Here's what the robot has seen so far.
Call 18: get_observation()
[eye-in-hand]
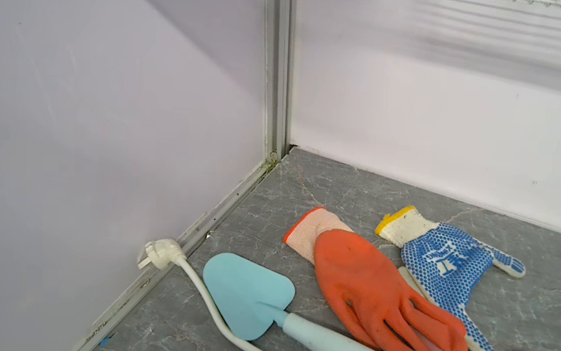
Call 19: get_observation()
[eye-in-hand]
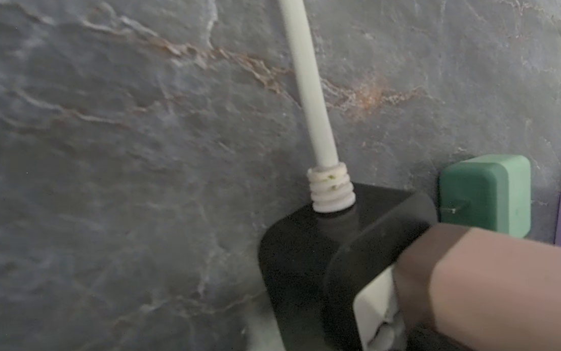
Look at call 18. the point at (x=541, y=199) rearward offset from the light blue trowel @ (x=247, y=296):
11 cm
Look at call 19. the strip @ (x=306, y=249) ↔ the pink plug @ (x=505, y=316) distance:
5 cm
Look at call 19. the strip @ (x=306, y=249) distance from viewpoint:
9 cm
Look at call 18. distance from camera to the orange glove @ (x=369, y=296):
31 cm
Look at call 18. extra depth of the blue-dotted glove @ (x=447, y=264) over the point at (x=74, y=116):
6 cm
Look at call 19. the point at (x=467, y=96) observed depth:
17 cm
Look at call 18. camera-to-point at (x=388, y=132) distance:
52 cm
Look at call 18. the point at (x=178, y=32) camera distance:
38 cm
